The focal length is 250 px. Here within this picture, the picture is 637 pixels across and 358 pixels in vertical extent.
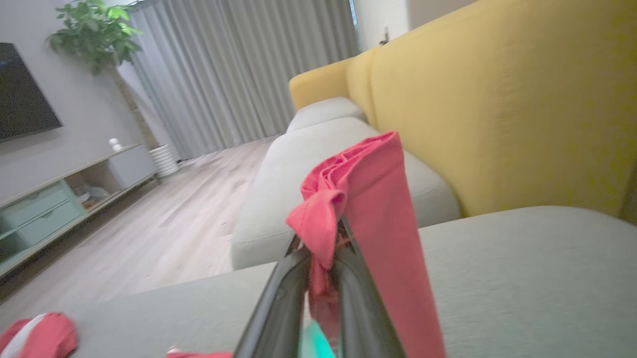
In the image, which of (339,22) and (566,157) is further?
(339,22)

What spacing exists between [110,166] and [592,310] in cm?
295.9

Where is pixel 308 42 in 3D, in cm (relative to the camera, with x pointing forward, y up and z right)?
(308.5, 198.5, -13.7)

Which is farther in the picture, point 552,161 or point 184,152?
point 184,152

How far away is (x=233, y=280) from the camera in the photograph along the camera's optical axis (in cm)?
39.7

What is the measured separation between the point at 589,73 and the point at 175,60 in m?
3.952

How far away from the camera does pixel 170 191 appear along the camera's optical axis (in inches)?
95.16

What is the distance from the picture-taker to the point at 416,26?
1358 mm

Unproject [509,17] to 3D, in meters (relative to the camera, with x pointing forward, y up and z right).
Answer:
(0.370, 0.287, 0.301)

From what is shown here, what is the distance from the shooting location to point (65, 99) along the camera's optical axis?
7.145ft

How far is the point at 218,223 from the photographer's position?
4.848 ft

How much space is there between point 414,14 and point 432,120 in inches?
42.81

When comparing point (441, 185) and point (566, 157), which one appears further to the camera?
point (441, 185)

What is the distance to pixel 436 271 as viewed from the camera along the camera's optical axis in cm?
29.7

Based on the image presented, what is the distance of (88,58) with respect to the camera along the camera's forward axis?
2393mm

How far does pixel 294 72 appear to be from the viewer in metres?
3.240

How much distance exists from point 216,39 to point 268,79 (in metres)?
0.787

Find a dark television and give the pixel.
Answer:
(22, 94)
